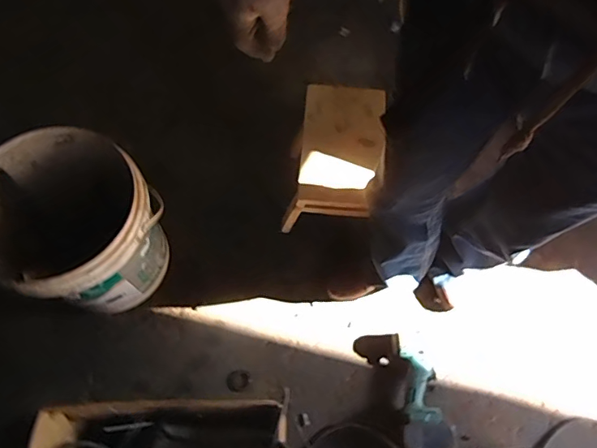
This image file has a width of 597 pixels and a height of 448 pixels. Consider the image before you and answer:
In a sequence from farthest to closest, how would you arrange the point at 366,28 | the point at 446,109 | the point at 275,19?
the point at 366,28 > the point at 446,109 > the point at 275,19

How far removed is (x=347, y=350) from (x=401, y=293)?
0.592 ft

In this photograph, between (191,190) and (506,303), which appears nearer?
(506,303)

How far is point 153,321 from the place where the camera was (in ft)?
3.50

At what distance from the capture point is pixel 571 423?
1.00 meters

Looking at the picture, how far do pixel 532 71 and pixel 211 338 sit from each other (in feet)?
2.78

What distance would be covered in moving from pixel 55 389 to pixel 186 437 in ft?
1.13

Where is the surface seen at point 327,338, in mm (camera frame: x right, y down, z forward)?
(67, 265, 1061)

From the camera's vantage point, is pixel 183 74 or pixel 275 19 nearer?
pixel 275 19

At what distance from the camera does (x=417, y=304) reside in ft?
3.49

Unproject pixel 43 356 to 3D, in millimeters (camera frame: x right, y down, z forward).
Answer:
(-555, 289, 1015)

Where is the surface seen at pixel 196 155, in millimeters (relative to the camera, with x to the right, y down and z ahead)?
(-274, -185, 1246)

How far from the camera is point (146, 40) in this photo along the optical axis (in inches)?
43.68

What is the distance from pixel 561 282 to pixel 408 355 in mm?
438

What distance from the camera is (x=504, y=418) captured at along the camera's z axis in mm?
1001

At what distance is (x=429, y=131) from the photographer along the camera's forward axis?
573 mm

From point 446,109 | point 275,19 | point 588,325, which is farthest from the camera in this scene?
point 588,325

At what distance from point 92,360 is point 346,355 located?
561mm

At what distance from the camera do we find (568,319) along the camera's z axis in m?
1.10

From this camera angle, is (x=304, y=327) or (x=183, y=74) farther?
(x=183, y=74)

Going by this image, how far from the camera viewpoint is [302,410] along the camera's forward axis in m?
0.99

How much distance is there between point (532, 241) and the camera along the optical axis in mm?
668

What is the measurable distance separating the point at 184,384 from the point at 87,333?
0.26 m
